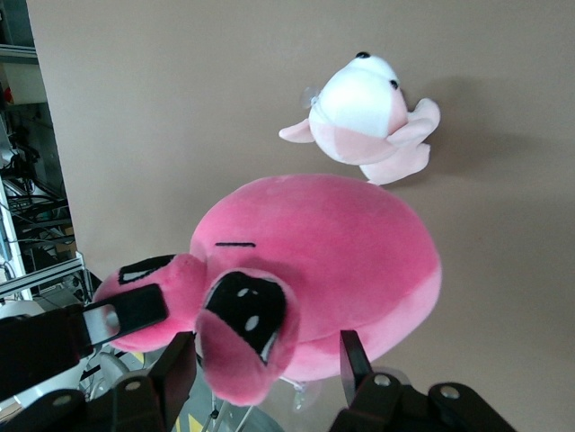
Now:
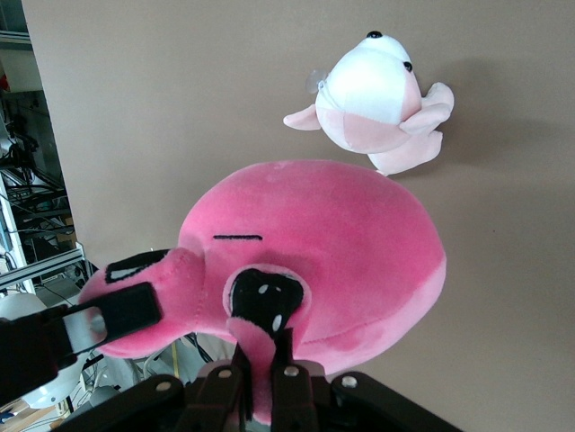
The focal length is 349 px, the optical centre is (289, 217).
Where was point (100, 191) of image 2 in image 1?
[101, 201]
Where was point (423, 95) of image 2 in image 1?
[410, 110]
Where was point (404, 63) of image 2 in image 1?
[391, 81]
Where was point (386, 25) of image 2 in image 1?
[376, 45]
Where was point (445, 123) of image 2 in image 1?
[432, 136]
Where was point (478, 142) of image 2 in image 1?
[463, 154]
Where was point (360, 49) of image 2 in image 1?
[350, 69]
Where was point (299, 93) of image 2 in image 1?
[295, 107]
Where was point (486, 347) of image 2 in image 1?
[476, 352]
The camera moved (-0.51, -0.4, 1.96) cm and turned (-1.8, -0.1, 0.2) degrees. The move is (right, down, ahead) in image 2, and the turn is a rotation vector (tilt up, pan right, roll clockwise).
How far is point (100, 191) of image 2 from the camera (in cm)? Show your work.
Match in image 1: (101, 201)
Lens distortion: small
With the camera's turn undone = (101, 201) rotated by (1.8, 0.1, -0.2) degrees = (101, 191)
Parallax in x = 101 - 100 = 1 px, too small to triangulate
Estimated depth ≈ 111.1 cm
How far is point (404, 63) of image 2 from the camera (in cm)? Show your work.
Match in image 1: (391, 81)
Lens distortion: small
With the camera's turn undone = (391, 81) rotated by (1.8, 0.1, -0.2) degrees = (392, 68)
Parallax in x = 392 - 404 = -12 px
Pixels from centre = 392 - 289 = 103 px
Depth = (focal length × move right - pixels from centre × move ahead) / parallax = (349 × (-0.51) - 103 × 1.96) / (-12) = (-177.99 - 201.88) / (-12) = -379.87 / (-12) = 31.7 cm
